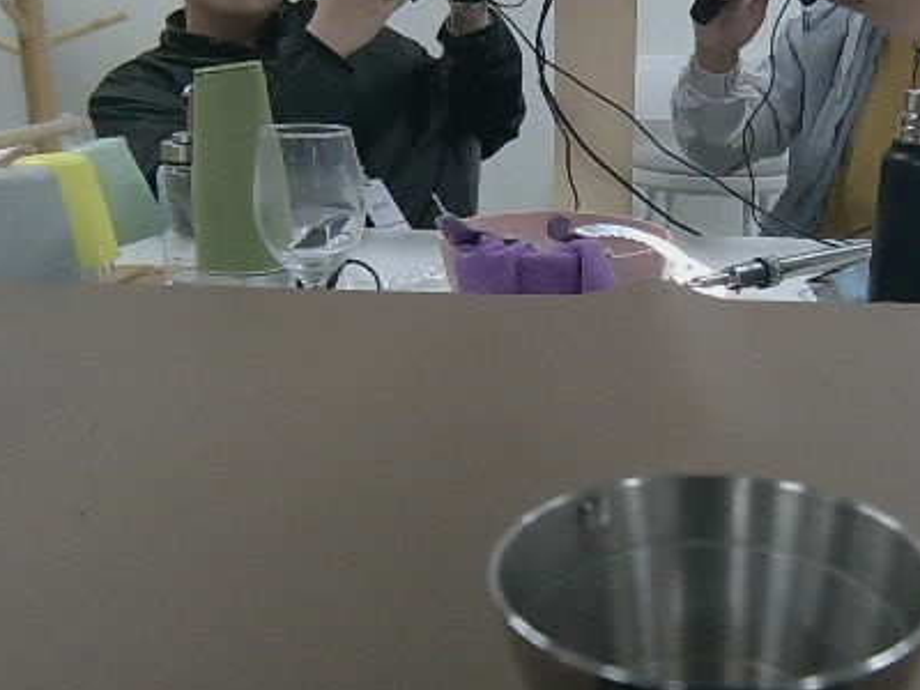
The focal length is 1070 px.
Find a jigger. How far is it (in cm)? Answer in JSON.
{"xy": [723, 631], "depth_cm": 20.5}
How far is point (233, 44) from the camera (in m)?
1.416
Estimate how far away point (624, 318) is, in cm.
63.8
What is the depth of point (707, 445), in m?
0.462
